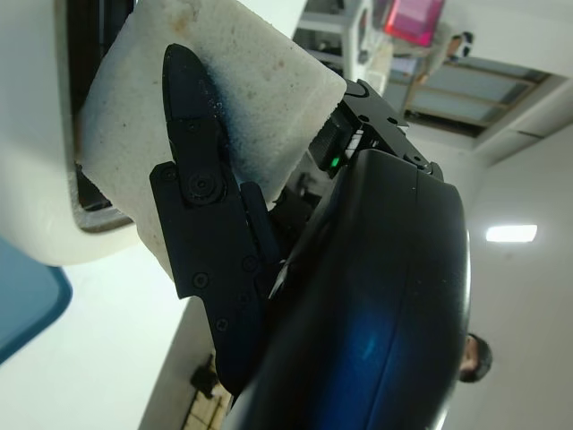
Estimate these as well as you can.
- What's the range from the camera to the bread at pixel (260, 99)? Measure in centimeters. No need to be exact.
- 9 centimeters
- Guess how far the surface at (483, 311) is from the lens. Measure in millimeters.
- 3013 millimeters
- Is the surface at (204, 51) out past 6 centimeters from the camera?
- yes
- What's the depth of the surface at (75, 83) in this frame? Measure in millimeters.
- 114 millimeters
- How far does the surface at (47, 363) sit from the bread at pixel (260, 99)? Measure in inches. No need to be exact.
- 17 inches
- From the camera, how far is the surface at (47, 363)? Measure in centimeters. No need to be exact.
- 33 centimeters
